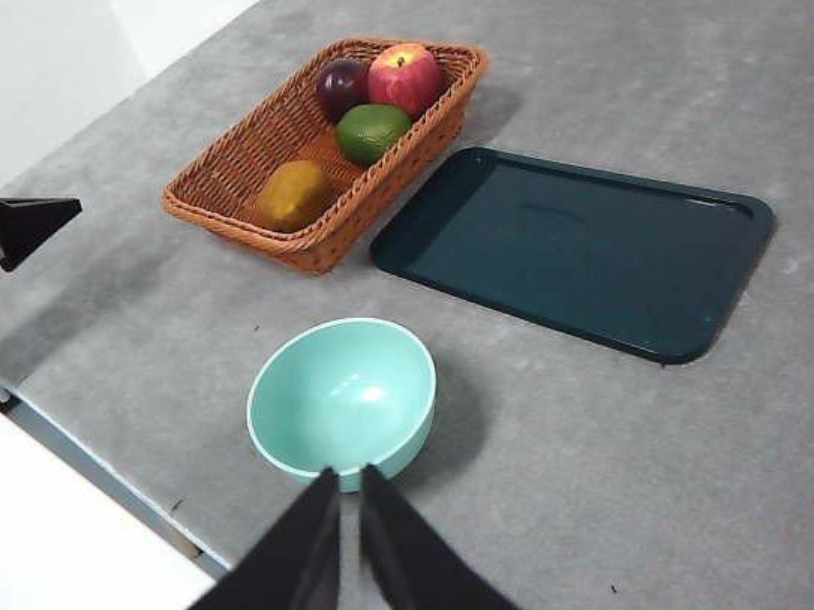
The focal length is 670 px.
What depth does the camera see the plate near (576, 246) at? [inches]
20.1 in

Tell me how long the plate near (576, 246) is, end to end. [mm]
271 mm

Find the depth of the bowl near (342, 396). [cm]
46.2 cm

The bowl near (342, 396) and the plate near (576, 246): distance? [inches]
8.4 in

